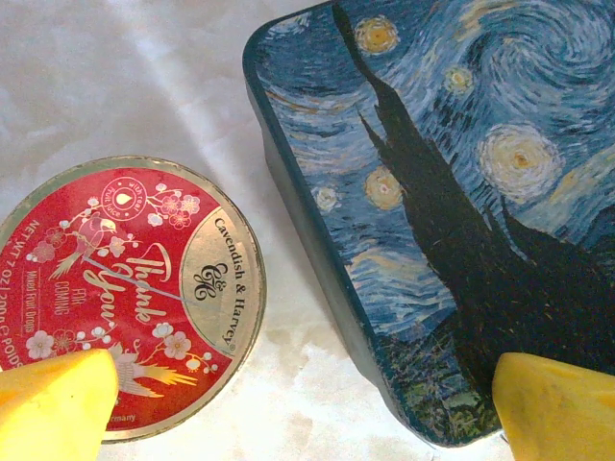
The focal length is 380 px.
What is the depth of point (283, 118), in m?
0.097
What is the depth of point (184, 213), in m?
0.136
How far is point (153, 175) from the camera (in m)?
0.138
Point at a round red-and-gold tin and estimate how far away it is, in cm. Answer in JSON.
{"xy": [124, 288], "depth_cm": 13.1}
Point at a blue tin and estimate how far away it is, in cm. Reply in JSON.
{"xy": [451, 192], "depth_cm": 10.4}
